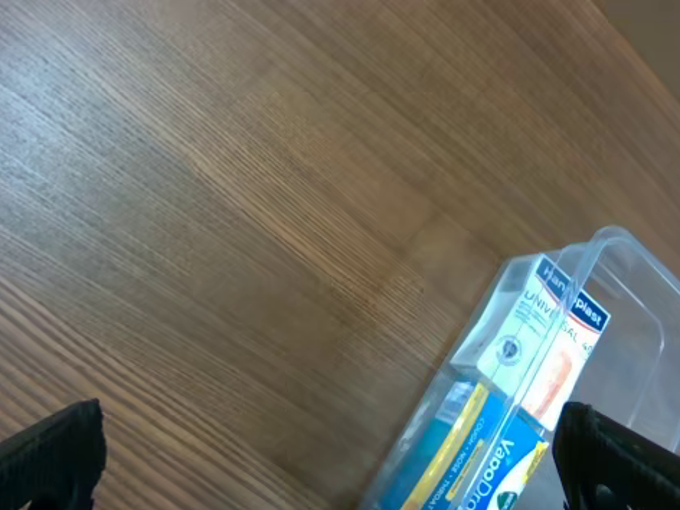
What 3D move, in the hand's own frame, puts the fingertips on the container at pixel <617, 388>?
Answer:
0.258 metres to the right, 0.218 metres down, 0.257 metres forward.
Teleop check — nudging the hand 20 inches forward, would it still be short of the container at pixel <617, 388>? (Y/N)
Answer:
N.
